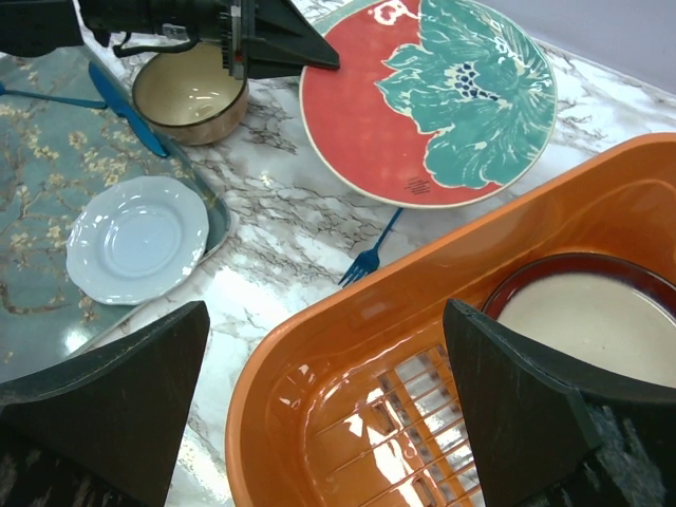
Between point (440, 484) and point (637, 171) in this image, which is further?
point (440, 484)

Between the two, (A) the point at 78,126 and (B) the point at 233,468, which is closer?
(B) the point at 233,468

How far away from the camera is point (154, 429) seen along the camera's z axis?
0.106 meters

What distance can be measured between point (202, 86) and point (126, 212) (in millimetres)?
184

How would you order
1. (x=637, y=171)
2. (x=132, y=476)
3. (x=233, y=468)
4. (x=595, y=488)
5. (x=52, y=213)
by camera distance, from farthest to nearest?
(x=52, y=213)
(x=637, y=171)
(x=233, y=468)
(x=132, y=476)
(x=595, y=488)

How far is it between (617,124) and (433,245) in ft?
1.290

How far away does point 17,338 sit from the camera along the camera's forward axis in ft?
1.350

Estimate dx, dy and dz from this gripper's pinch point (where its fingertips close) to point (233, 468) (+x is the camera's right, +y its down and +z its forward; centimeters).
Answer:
(-4.7, 8.7, 5.7)

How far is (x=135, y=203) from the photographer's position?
1.488ft

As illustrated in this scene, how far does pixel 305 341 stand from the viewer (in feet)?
0.851

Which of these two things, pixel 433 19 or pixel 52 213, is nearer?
pixel 433 19

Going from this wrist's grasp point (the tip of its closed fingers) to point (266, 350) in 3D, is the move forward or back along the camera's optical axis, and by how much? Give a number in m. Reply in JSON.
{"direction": "forward", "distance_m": 0.082}

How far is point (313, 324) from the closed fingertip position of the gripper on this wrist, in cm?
10.1

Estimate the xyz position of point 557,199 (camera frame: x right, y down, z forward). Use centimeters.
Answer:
(15.1, -4.0, 28.8)

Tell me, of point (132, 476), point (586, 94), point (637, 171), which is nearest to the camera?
point (132, 476)

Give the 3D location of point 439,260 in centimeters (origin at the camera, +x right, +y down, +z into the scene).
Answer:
(6.5, 0.3, 27.3)

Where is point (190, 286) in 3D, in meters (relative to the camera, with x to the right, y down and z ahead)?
(-0.156, 0.032, 0.431)

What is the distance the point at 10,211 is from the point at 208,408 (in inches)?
13.21

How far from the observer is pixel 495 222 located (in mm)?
268

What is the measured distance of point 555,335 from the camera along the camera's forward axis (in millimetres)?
355

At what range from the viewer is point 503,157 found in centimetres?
32.8

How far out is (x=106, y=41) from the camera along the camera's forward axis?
1.173 ft

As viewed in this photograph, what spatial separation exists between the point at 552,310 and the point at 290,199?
28.8 cm

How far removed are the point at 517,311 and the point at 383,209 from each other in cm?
17.5

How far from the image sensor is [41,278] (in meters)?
0.436

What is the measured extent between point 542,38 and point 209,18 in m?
0.454

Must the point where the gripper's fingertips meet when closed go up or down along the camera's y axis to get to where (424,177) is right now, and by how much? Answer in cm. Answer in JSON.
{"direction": "up", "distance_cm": 8.2}
